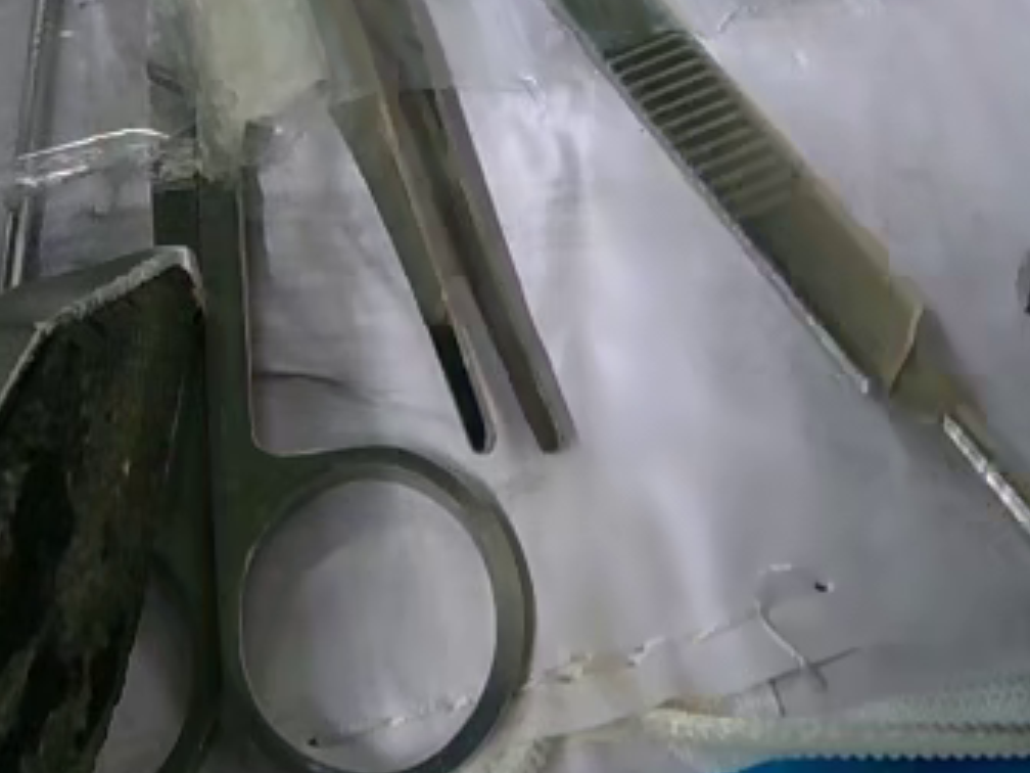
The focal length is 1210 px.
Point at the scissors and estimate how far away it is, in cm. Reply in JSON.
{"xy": [240, 489], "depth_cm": 9.2}
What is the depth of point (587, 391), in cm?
9.7
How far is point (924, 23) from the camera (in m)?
0.12
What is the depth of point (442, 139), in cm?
11.1
